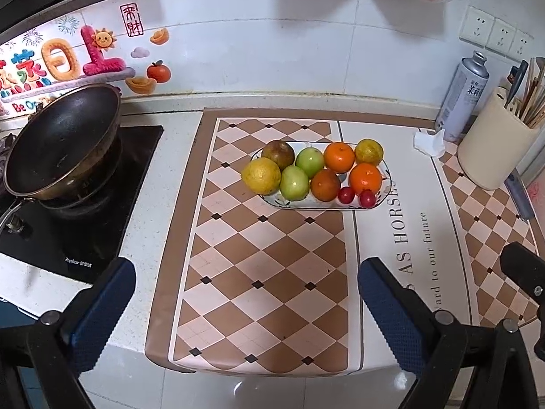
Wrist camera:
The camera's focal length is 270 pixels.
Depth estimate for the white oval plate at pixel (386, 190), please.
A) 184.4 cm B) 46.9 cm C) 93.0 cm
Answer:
B) 46.9 cm
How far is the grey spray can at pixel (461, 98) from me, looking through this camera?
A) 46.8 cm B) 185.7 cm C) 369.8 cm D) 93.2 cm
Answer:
A) 46.8 cm
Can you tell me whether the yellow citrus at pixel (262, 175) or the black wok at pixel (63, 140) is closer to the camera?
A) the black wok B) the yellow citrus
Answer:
B) the yellow citrus
